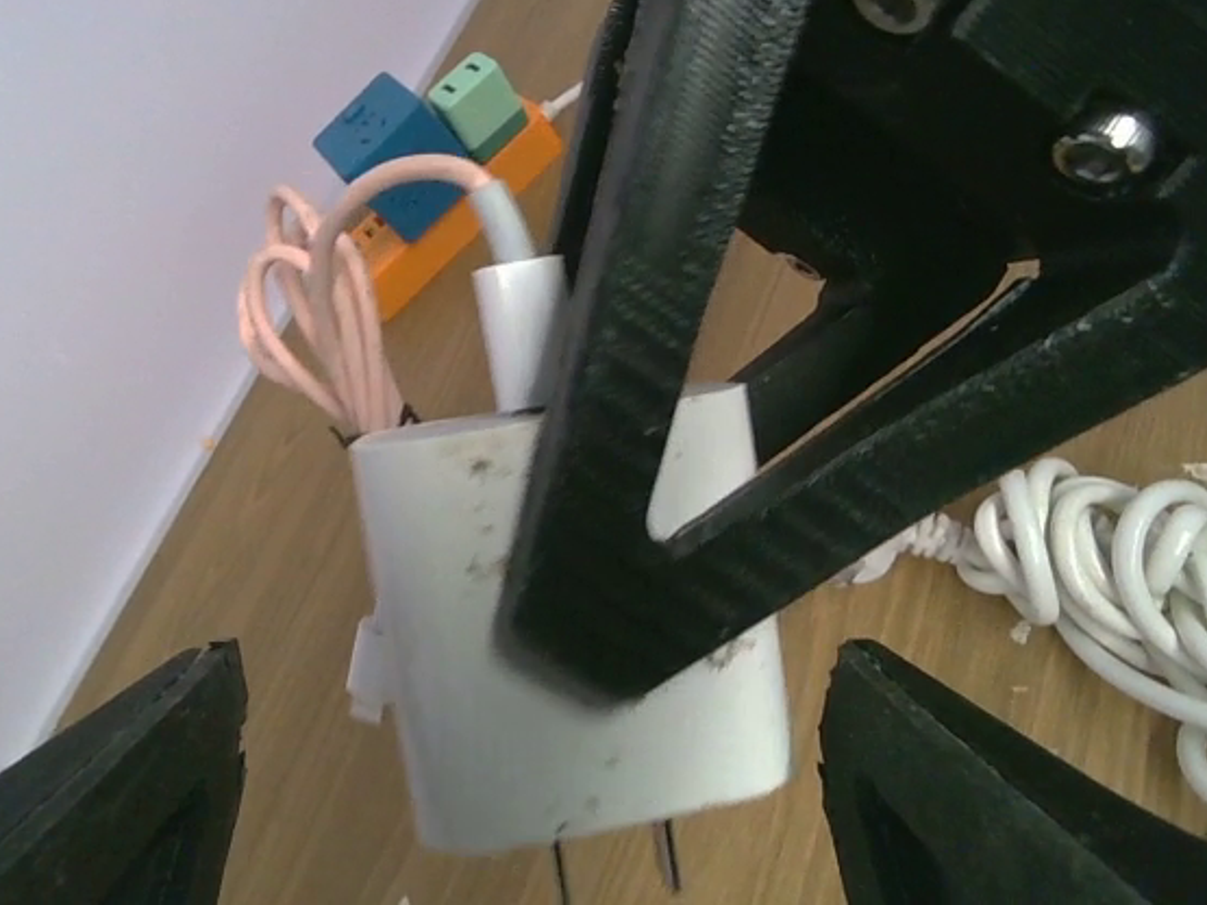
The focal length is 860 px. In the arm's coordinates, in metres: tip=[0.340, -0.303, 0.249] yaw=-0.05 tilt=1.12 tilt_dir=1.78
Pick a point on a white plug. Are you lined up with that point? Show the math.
White plug: at (514, 764)
Spot straight below the gripper: (529, 697)
Offset right in the image ≈ 0.002 m
Offset up in the image ≈ -0.009 m
Image right, in the arm's axes = (cos(yaw), sin(yaw)) = (cos(-0.05), sin(-0.05)) = (0.999, -0.050)
Image up, in the arm's axes = (-sin(yaw), cos(yaw)) = (0.050, 0.999)
Move = offset right * image right + offset up * image up = 0.002 * (0.999, -0.050) + (-0.009) * (0.050, 0.999) = (0.002, -0.009) m
New position = tip + move = (0.340, -0.303) + (0.002, -0.009) = (0.342, -0.312) m
Length of the move = sqrt(0.002^2 + (-0.009)^2) = 0.009 m
Lined up (within 0.02 m)? 0.009 < 0.02, so yes
